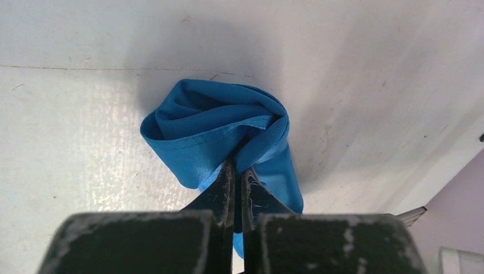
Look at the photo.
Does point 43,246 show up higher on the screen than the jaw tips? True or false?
false
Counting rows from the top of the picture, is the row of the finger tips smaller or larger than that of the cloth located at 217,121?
larger
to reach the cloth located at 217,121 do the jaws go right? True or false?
false
